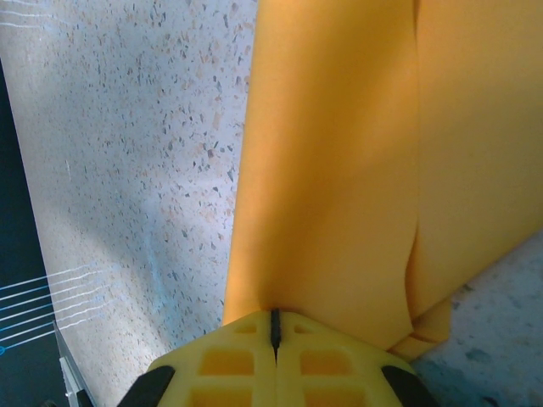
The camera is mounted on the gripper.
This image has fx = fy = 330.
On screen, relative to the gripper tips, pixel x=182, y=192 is higher.
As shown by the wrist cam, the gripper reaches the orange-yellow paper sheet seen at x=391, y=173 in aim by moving up.
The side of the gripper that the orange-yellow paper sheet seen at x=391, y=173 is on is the right.
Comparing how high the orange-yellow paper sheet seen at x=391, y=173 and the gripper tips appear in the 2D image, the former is higher.
